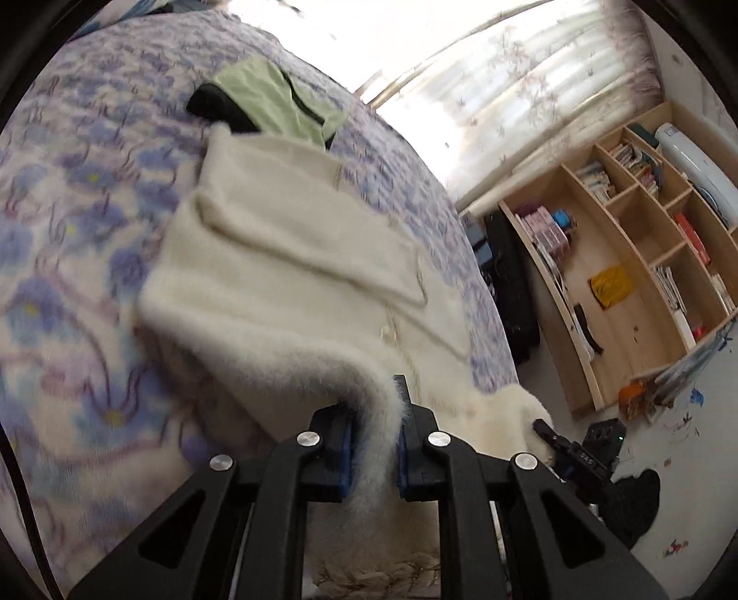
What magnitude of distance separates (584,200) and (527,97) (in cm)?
64.3

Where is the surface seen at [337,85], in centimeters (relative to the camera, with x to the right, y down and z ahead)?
(-13.3, -101.0, 95.8)

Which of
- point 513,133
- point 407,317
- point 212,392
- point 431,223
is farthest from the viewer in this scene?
point 513,133

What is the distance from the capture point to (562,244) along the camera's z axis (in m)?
1.22

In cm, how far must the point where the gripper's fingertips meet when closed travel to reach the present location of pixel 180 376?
12.9

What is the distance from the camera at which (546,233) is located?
1.28 m

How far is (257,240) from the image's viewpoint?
26.2cm

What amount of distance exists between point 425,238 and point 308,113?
1.413 ft

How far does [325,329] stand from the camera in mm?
281

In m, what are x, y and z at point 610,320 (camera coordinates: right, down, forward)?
(1.186, 0.032, 1.010)

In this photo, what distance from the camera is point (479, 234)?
1502 millimetres

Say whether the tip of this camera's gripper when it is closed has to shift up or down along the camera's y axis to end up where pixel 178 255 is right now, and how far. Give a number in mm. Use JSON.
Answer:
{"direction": "up", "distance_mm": 82}

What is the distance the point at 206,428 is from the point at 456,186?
160.1cm

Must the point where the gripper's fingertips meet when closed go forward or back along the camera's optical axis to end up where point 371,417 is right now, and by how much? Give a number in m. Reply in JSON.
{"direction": "back", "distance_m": 0.045}

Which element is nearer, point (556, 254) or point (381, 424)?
point (381, 424)

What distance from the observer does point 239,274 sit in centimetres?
22.5

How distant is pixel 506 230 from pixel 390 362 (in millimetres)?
1331

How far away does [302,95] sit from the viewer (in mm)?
505

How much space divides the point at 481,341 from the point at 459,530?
71.4 centimetres

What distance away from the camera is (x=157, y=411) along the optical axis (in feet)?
0.43

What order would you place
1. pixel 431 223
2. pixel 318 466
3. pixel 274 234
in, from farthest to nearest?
pixel 431 223, pixel 274 234, pixel 318 466

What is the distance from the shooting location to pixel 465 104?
111.3cm

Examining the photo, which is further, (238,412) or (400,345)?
(400,345)

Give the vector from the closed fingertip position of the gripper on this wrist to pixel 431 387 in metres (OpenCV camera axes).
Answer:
(0.086, 0.064, 0.237)

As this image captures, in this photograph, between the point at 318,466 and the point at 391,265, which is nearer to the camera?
the point at 318,466

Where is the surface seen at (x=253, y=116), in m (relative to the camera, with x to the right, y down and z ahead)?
(-0.178, -0.307, 0.338)

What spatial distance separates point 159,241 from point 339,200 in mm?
284
